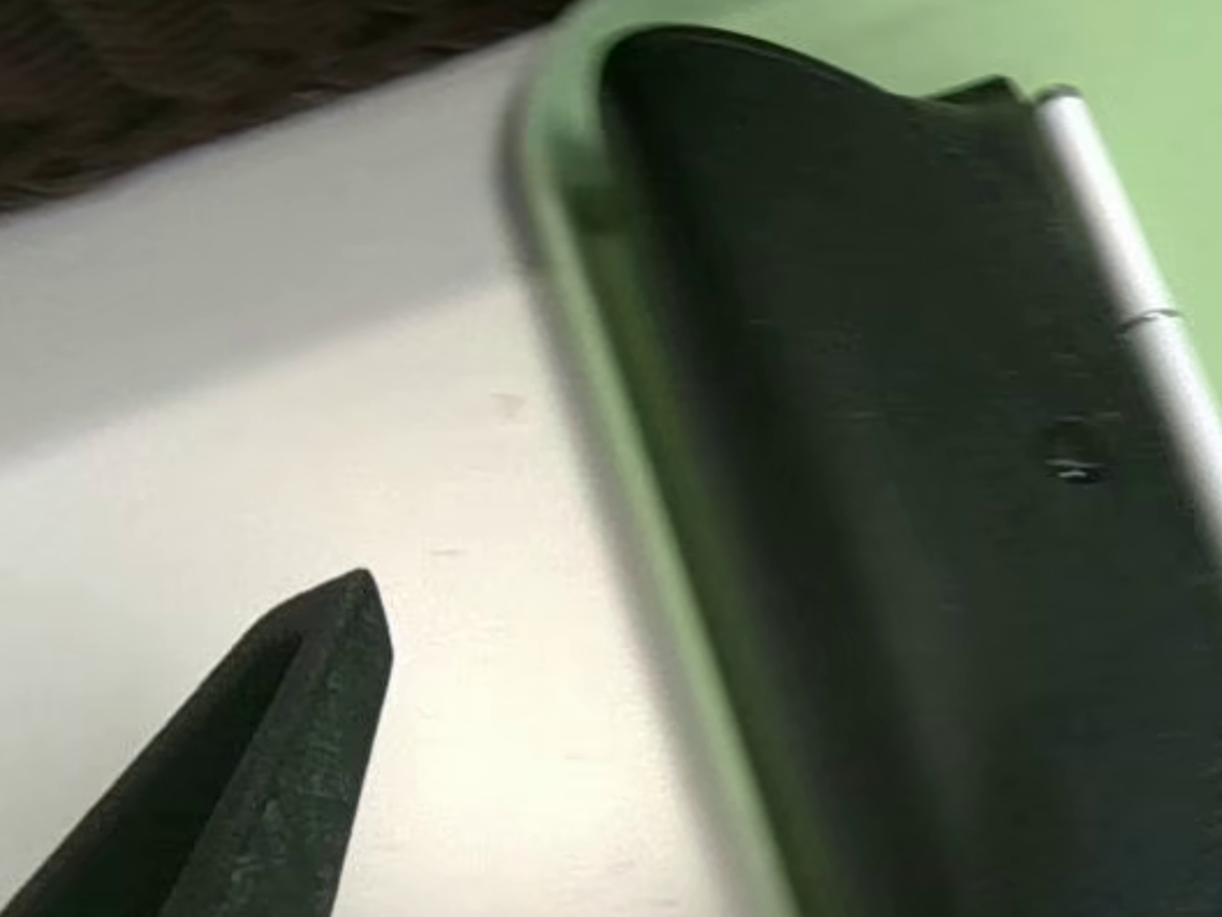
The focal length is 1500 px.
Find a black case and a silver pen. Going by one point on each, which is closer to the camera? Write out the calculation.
Black case: at (963, 598), depth: about 20.1 cm
Silver pen: at (1218, 482), depth: about 23.0 cm
Compare the depths: 20.1 < 23.0
Closer: black case
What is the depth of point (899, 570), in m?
0.202
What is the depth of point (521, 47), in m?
0.277
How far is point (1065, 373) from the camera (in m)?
0.213
